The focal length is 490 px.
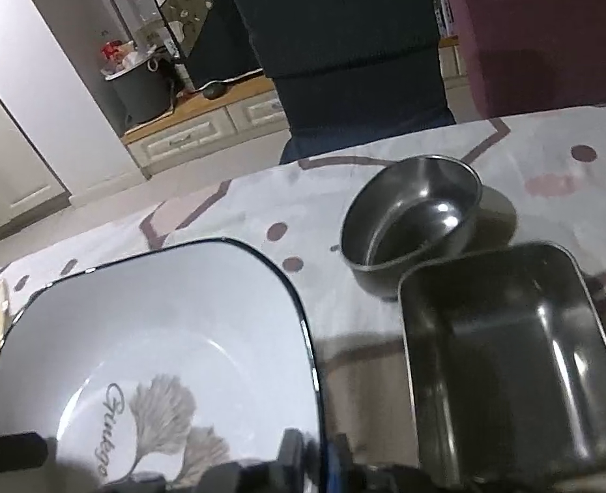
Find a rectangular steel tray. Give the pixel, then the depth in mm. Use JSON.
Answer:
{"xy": [511, 359], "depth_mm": 266}

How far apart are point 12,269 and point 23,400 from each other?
0.45 m

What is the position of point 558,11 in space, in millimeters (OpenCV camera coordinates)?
(881, -880, 1409)

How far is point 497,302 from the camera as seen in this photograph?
0.28 m

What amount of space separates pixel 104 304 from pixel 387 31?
0.91m

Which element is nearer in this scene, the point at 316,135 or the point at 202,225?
the point at 202,225

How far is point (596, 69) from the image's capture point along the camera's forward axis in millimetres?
1553

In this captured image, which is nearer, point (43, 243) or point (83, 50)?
point (83, 50)

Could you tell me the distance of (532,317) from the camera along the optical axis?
27.8 cm

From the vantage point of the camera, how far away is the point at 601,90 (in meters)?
1.62

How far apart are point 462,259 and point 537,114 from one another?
24.6cm

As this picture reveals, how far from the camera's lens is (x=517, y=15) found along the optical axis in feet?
4.66

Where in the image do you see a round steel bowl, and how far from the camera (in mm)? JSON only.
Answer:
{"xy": [413, 219], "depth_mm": 364}

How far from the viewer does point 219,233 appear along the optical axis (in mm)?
446

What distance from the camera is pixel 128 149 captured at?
2173 mm

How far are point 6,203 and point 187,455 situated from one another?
2.78 m

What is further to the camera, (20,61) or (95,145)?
(95,145)

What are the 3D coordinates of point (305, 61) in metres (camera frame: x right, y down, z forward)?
(0.003, -0.408, 1.012)

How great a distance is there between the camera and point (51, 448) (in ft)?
0.63
